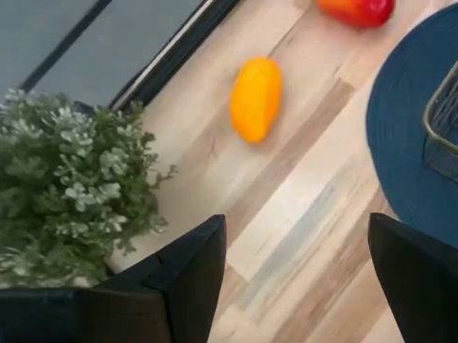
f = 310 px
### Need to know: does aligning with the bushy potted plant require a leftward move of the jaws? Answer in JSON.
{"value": true}

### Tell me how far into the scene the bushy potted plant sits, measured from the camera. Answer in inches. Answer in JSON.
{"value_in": 9.0}

